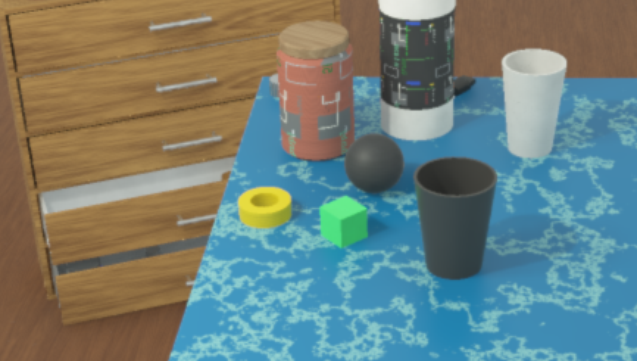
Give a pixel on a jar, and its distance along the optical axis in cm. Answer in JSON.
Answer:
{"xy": [315, 90], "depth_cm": 149.9}

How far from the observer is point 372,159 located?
56.64 inches

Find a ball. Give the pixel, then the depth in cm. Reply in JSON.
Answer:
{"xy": [374, 162], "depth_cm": 143.9}

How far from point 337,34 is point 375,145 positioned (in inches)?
5.82

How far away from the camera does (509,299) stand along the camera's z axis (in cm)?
129.1

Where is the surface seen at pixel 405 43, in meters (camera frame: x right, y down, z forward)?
(0.100, -0.158, 1.529)

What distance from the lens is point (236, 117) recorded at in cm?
287.3

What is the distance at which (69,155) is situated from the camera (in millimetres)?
2790

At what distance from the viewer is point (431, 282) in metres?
1.322

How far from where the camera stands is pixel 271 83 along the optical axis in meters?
1.702

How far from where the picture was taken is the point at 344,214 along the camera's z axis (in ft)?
4.510

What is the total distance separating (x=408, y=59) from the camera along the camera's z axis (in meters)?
1.537

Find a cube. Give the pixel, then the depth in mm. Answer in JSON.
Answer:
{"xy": [343, 221], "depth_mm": 1369}

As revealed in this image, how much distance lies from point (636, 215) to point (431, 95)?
0.285 metres

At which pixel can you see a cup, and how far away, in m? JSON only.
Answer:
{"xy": [531, 99], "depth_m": 1.493}

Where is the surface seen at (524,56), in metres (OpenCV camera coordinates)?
(0.237, -0.142, 1.536)

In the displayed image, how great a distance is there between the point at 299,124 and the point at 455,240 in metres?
0.305
